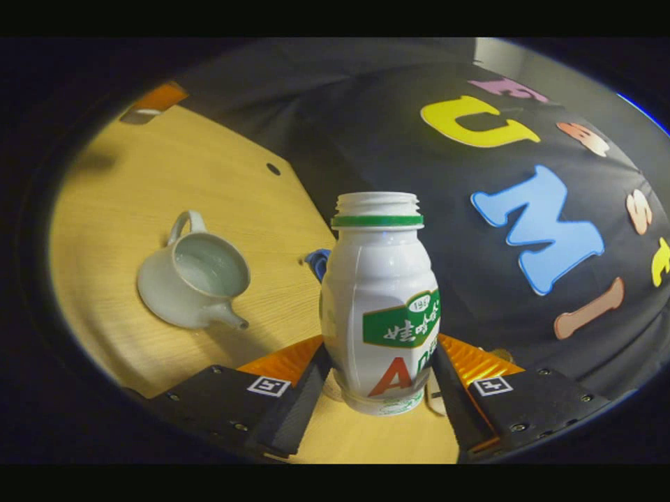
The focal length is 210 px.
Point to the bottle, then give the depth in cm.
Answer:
[381,307], 8.5 cm

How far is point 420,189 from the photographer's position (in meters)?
0.484

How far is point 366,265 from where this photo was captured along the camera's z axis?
88 millimetres

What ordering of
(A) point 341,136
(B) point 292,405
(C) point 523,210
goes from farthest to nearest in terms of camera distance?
1. (A) point 341,136
2. (C) point 523,210
3. (B) point 292,405

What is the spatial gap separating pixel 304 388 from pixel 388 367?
0.045m

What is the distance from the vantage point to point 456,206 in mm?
442

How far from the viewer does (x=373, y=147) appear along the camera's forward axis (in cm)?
53.2

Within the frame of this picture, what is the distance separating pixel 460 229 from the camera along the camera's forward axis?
0.440 metres

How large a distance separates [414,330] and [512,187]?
0.542 metres

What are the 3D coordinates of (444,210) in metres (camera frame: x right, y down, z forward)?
(0.261, -0.119, 0.458)

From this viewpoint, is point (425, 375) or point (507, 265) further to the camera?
point (507, 265)

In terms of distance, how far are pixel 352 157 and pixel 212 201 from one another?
17.36 inches

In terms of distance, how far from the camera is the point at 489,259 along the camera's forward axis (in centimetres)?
40.5

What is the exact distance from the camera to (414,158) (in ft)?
1.586

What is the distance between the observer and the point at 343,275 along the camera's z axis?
0.093 metres

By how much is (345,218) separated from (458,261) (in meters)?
0.454

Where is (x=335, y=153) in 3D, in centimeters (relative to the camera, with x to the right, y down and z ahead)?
(-1.1, -34.5, 59.0)

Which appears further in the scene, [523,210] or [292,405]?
[523,210]
